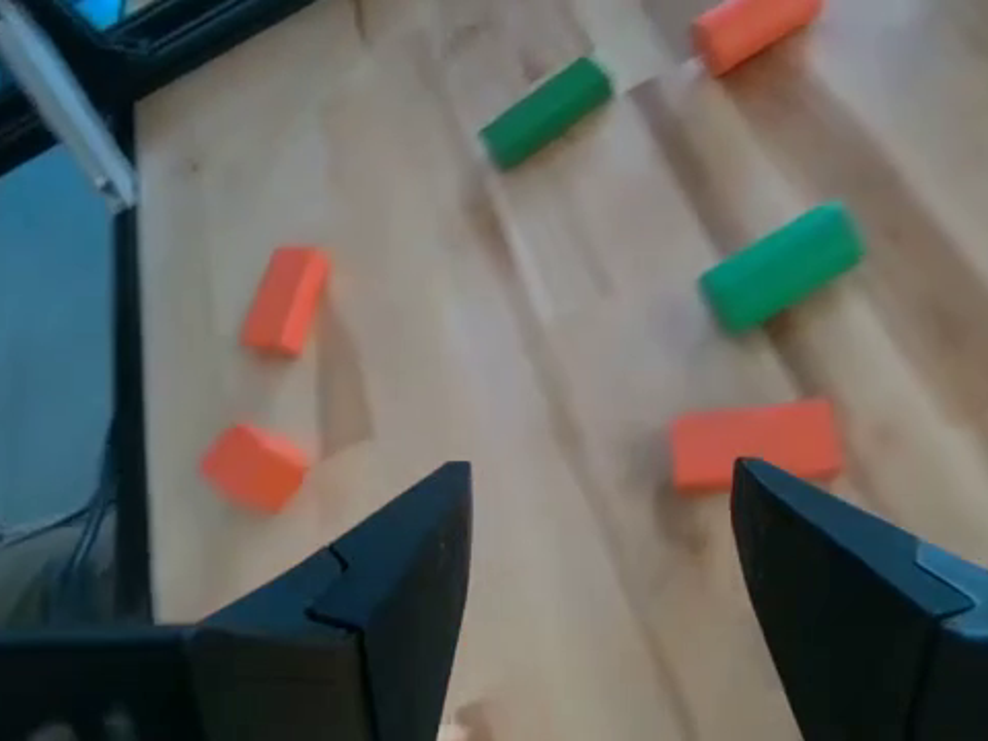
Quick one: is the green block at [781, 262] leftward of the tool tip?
No
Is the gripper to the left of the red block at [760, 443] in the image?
Yes
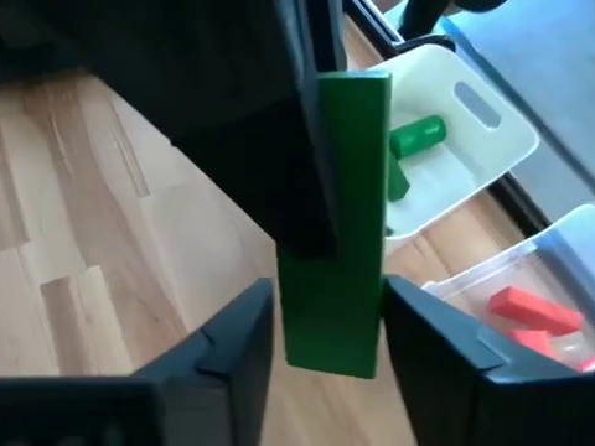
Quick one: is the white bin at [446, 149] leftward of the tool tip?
No
